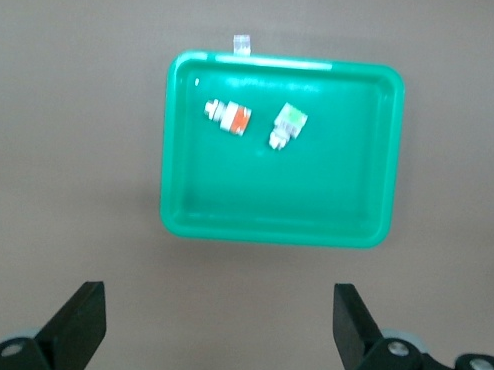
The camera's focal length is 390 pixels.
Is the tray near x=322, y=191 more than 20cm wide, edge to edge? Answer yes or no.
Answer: Yes.
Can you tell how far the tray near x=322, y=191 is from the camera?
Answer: 58.3cm.
